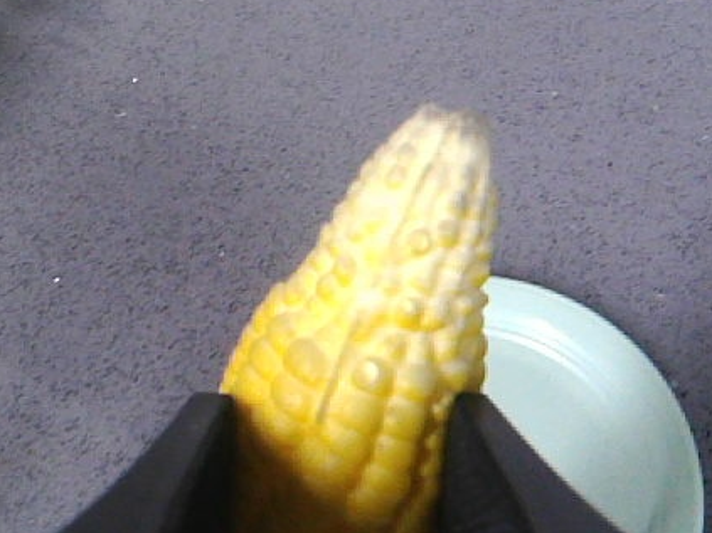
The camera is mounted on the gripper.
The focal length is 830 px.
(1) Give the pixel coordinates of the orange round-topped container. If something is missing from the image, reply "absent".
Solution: absent
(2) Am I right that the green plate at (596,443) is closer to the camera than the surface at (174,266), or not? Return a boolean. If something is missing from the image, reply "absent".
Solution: True
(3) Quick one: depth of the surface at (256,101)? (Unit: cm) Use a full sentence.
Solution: From the lens, the surface at (256,101) is about 54.9 cm away.
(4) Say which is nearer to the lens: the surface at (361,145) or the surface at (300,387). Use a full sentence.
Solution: Comparing the surface at (361,145) and the surface at (300,387), the smaller distance from the camera belongs to the surface at (300,387).
